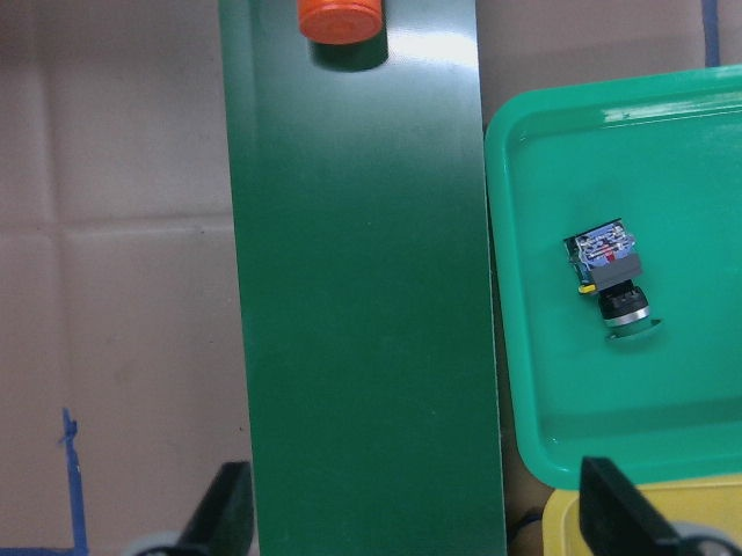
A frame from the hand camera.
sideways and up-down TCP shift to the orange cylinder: 0.036 m left, 0.182 m up.
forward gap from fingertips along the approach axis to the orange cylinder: 0.141 m.
